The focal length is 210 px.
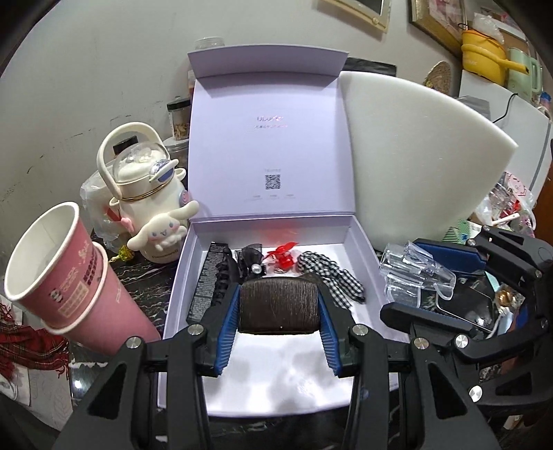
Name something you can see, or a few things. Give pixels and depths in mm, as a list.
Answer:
- dark brown hair roller [279, 306]: 94 mm
- black bow clip [251, 259]: 241 mm
- red clip [284, 253]: 273 mm
- open lilac box [179, 276]: 211 mm
- checked fabric bow [332, 276]: 245 mm

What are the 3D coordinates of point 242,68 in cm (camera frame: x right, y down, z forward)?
(-4.8, -24.3, 23.8)

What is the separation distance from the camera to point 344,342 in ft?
0.236

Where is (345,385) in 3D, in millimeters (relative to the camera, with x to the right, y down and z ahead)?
(72, 156, 170)

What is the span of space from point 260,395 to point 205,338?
15.1 cm

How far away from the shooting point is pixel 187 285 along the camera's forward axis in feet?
0.738

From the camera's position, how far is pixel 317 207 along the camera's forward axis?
273 mm

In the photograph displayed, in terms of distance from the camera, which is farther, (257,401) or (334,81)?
(334,81)

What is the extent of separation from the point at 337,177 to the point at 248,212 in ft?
0.419

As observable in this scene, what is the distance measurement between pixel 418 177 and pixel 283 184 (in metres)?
0.180

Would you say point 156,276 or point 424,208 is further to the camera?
point 156,276

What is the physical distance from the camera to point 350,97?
25.2 cm

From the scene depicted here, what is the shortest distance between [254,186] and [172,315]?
18.0 cm

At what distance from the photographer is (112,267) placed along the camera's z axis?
27.2 cm

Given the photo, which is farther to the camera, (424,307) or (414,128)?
(424,307)

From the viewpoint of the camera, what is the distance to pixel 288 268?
0.898 feet

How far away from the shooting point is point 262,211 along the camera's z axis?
0.268m

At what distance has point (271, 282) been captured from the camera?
98 mm
